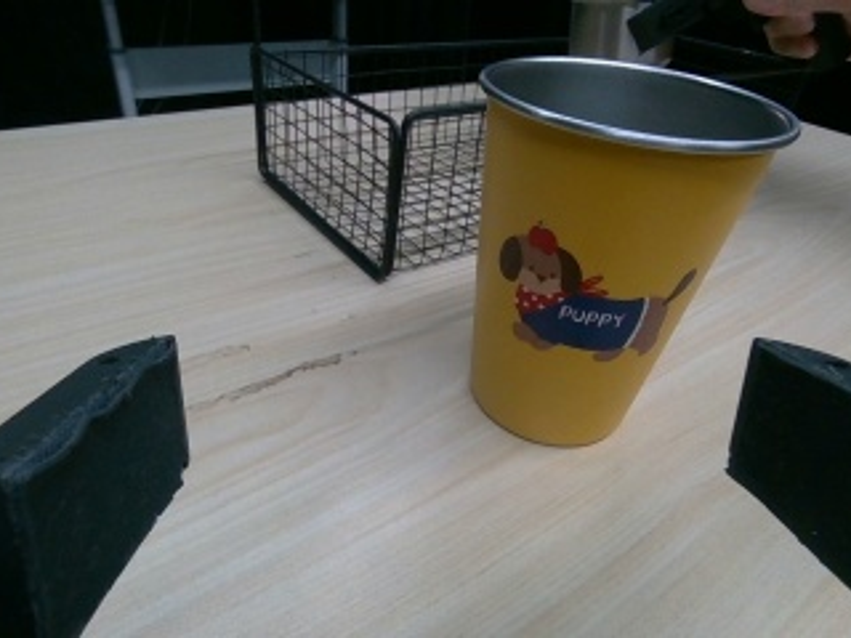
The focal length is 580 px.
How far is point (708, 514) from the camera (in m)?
0.185
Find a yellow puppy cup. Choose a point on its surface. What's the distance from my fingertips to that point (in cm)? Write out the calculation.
Where the fingertips would meet: pixel (456, 357), depth ≈ 11.4 cm
Yellow puppy cup: pixel (615, 251), depth ≈ 14.8 cm
Forward = object depth - fingertip depth = 14.8 - 11.4 = 3.4 cm
Right of the fingertips ≈ 4.4 cm
Down from the fingertips ≈ -2.5 cm
Distance = √(forward² + right² + down²) = √(3.4² + 4.4² + (-2.5)²) = 6.1 cm
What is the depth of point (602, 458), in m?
0.201
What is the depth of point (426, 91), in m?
0.575
